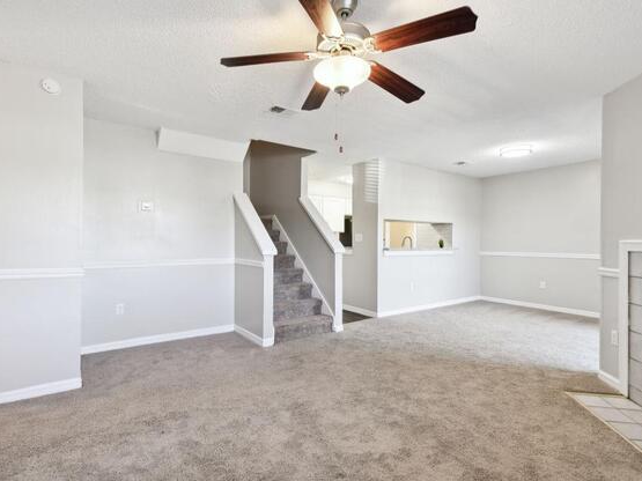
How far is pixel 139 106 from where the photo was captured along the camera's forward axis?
10.2 ft

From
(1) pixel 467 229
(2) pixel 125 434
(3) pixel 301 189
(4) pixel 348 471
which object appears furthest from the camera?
(1) pixel 467 229

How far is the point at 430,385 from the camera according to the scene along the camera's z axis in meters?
2.70

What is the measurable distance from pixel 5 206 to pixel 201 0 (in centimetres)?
196

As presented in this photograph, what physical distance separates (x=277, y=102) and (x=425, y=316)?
3.69 metres

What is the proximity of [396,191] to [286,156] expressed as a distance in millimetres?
1787

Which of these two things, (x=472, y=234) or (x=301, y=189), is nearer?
(x=301, y=189)

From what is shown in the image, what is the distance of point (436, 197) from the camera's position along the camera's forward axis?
586cm

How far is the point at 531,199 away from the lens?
5820mm

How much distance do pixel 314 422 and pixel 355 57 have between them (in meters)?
2.08

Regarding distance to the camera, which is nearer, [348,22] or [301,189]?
[348,22]

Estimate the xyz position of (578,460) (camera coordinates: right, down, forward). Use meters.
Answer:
(1.32, 1.13, 1.80)

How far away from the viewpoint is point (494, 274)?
6364mm

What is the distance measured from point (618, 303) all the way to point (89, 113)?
15.7 feet

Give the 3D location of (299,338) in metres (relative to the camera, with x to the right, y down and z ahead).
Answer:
(-0.25, 1.11, 3.93)

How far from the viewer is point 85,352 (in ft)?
10.9

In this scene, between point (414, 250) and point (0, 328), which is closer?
point (0, 328)

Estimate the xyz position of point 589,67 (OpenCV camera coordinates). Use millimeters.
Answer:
(1849, -1191, 2424)

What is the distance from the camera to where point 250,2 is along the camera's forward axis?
1.75 m

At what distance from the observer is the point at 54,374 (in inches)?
99.5

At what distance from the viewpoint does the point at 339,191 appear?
731cm

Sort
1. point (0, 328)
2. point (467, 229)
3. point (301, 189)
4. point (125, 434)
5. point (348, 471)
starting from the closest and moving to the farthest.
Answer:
point (348, 471)
point (125, 434)
point (0, 328)
point (301, 189)
point (467, 229)

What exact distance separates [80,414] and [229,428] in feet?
3.31
